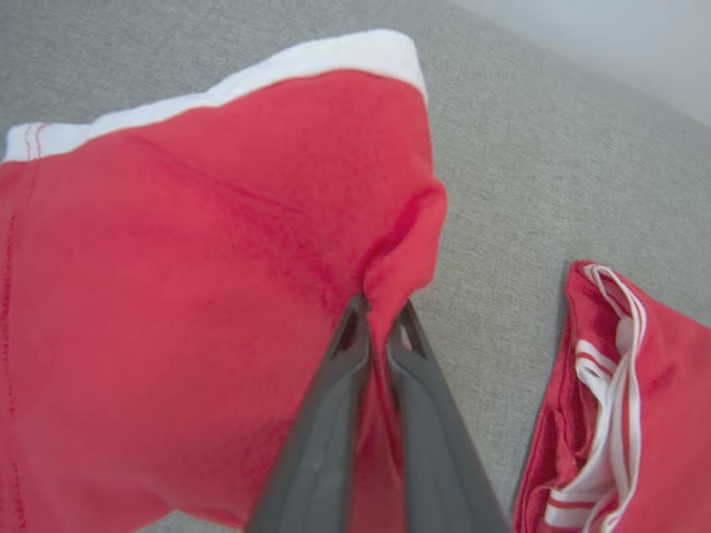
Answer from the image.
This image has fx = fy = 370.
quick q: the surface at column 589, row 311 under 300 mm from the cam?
yes
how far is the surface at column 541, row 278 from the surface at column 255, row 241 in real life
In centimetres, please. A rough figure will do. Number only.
17
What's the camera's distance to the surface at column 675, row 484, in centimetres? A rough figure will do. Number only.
16
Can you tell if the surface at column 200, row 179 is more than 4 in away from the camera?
yes
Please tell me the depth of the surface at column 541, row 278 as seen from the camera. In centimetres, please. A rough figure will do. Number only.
21
